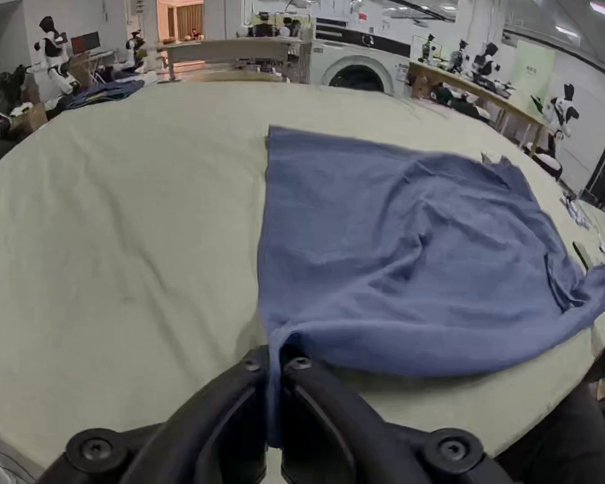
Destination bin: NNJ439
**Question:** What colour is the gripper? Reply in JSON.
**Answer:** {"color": "black"}

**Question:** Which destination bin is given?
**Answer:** Bin NNJ439

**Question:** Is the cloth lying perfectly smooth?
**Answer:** No, it is spread out but wrinkled.

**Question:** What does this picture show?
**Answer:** A black gripper holds one corner of a blue cloth spread on a pale covered table, with a washing machine and several robots in the background.

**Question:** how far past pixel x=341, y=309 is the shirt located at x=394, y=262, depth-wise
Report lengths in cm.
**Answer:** 5.5

